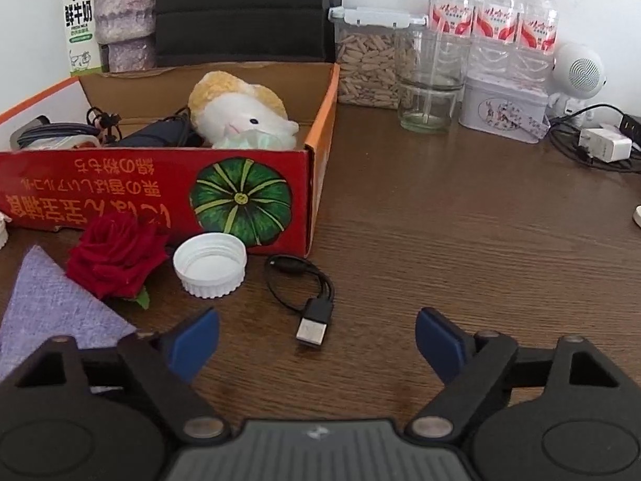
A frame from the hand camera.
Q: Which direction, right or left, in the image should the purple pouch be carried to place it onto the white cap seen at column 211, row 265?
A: right
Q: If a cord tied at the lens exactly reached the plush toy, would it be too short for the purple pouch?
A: no
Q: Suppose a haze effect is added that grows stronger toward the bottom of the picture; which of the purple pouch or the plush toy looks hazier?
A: the purple pouch
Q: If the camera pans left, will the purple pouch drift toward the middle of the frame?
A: yes
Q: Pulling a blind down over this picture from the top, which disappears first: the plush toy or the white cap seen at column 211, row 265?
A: the plush toy
